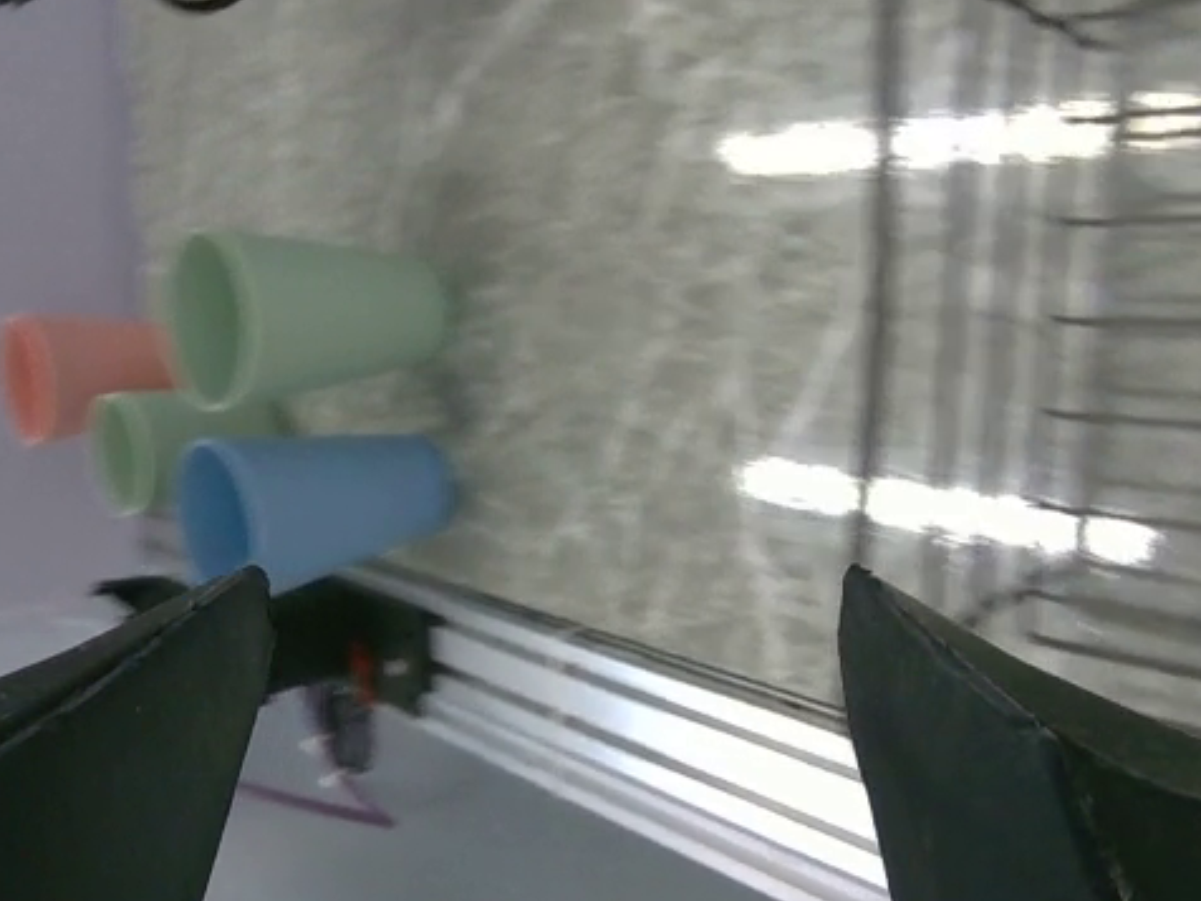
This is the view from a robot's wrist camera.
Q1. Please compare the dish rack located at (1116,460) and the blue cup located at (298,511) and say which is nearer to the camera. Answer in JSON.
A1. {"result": "dish rack"}

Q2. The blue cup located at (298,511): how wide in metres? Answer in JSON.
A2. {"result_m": 0.071}

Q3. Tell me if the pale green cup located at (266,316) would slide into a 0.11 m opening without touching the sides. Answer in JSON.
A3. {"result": true}

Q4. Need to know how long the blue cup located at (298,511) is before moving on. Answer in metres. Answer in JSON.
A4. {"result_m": 0.145}

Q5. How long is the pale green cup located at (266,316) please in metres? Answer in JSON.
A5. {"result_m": 0.142}

